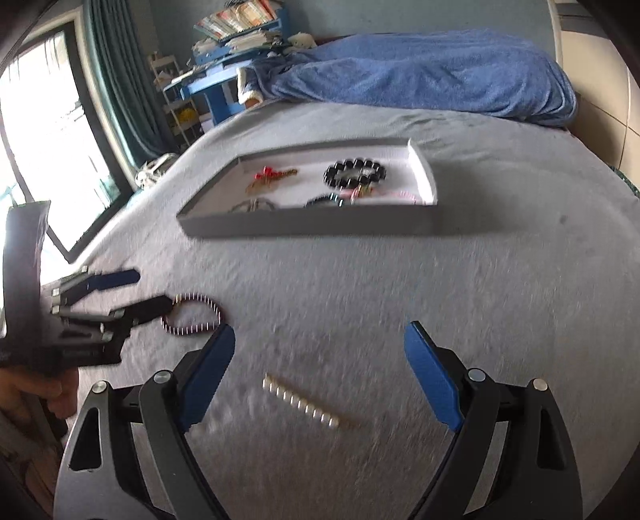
Distance from camera: which is greater, the surface at (x=172, y=133) or the surface at (x=175, y=201)?
A: the surface at (x=172, y=133) B: the surface at (x=175, y=201)
Answer:
A
What's the camera's distance to the surface at (x=127, y=125)?
A: 0.858 m B: 1.216 m
Answer:
B
Judging by depth only, is the surface at (x=147, y=214) nearer to the viewer than the surface at (x=454, y=170)?
A: Yes B: No
Answer:
B
Which has the lower depth value, the surface at (x=451, y=323) or the surface at (x=273, y=117)?
A: the surface at (x=273, y=117) B: the surface at (x=451, y=323)
Answer:
B
how far apart the surface at (x=127, y=125) and the surface at (x=273, y=117)
A: 2.846 m B: 5.533 m C: 0.753 m D: 1.464 m
Answer:
D
